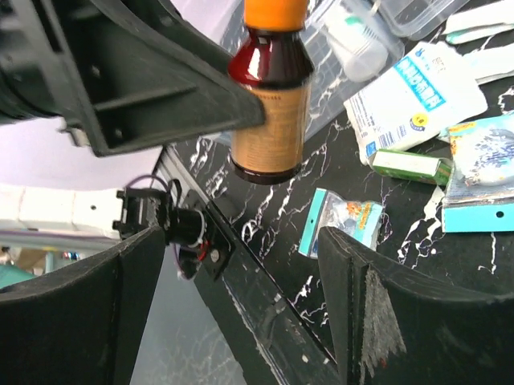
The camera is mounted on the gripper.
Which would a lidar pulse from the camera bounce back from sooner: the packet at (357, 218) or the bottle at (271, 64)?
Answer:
the bottle
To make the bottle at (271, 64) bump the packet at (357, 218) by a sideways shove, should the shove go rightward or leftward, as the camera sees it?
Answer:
rightward
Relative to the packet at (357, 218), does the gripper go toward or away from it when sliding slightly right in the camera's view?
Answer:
toward
